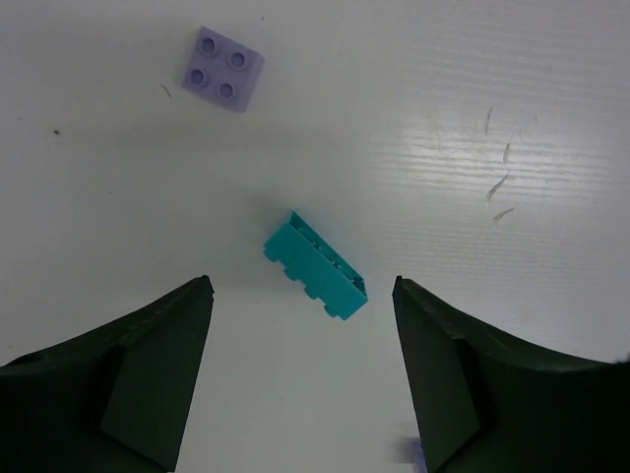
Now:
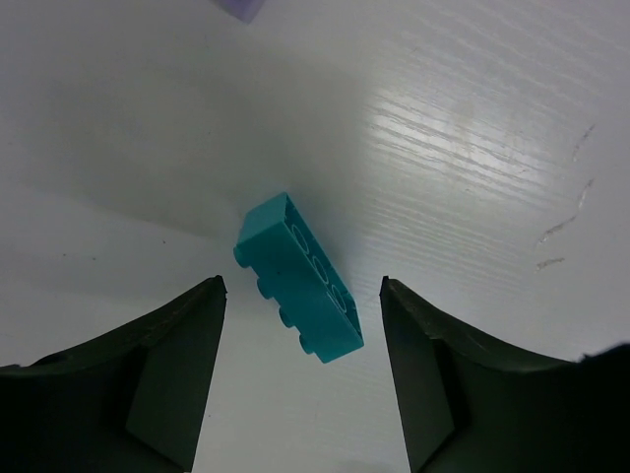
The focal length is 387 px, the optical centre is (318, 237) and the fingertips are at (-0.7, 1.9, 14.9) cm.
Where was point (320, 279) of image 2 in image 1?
[328, 261]
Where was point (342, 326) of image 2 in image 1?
[350, 290]
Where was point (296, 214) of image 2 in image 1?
[302, 222]
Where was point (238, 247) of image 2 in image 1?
[265, 246]
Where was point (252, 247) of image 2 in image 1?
[274, 245]
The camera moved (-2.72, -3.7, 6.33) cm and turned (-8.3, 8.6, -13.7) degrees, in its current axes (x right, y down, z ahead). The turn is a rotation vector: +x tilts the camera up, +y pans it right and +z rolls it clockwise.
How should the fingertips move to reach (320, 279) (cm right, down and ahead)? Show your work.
Match in image 1: (328, 261)
Lens distortion: small
Without the rotation = (328, 261) rotated by (8.3, -8.6, 13.7) degrees = (271, 200)
Parallax in y = 200 − 279 = -79 px
Pixels from centre = 200 − 237 = -37 px
Depth = (focal length × move down − pixels from centre × move ahead) ÷ parallax = (387 × (-3.7) − (-37) × 6.33) ÷ (-79) = (-1431.9 − (-234.21)) ÷ (-79) = -1197.69 ÷ (-79) = 15.2 cm
Right of the camera = (x − centre x) × depth ÷ focal length = (320 − 318) × 15.2 ÷ 387 = 0.1 cm
Down from the camera = (y − centre y) × depth ÷ focal length = (279 − 237) × 15.2 ÷ 387 = 1.6 cm
Offset = (right, down, depth) − fingertips = (0.1, 1.6, 15.2) − (-0.7, 1.9, 14.9) = (0.8, -0.3, 0.3) cm
Would the fingertips close on that exact spot? yes
